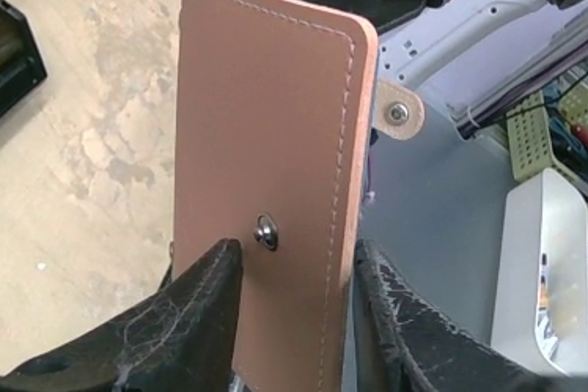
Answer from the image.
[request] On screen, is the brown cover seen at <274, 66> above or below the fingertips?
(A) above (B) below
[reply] A
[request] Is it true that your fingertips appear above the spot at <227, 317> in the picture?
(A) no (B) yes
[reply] B
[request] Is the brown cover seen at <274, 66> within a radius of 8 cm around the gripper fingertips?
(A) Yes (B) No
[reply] A
